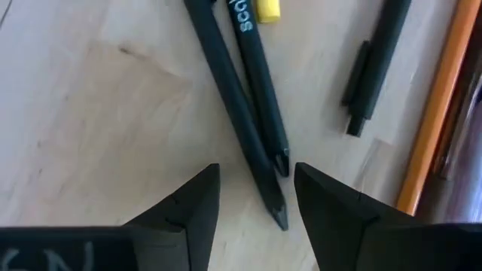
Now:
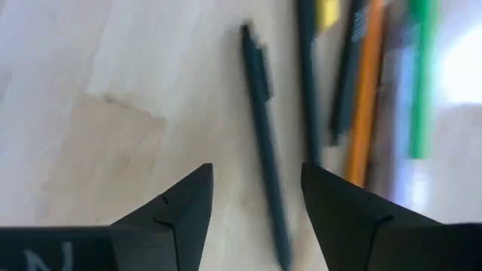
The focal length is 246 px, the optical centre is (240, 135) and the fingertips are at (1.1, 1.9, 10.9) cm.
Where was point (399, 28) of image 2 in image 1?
out of view
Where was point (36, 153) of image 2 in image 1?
[37, 105]
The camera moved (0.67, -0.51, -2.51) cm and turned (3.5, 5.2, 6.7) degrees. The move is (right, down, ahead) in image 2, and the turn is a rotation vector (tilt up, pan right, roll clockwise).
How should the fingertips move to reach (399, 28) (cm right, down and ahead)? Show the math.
Same point in image 1: out of view, so can't triangulate
Depth ≈ 14.5 cm
Right of the camera ≈ 9.5 cm
Down from the camera ≈ -6.4 cm
Offset = (right, down, depth) - fingertips = (9.5, -6.4, 14.5) - (1.1, 1.9, 10.9) = (8.4, -8.3, 3.6) cm
Would closing now pinch that exact spot? no
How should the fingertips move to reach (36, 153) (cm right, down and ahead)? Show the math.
Same point in image 1: (37, 105)
Lens distortion: small
Without the rotation = (37, 105) rotated by (-3.5, -5.2, -6.7) degrees = (-4, 145)
Parallax in x = -4 - 36 = -40 px
Pixels from centre = -4 - 240 = -244 px
Depth = (focal length × move right - pixels from centre × move ahead) / parallax = (246 × 0.67 - (-244) × (-2.51)) / (-40) = (164.82 - 612.44) / (-40) = -447.62 / (-40) = 11.2 cm
Right of the camera = (x - centre x) × depth / focal length = (36 - 240) × 11.2 / 246 = -9.3 cm
Down from the camera = (y - centre y) × depth / focal length = (153 - 135) × 11.2 / 246 = 0.8 cm
Offset = (right, down, depth) - fingertips = (-9.3, 0.8, 11.2) - (1.1, 1.9, 10.9) = (-10.4, -1.1, 0.3) cm
Would closing now pinch that exact spot? no
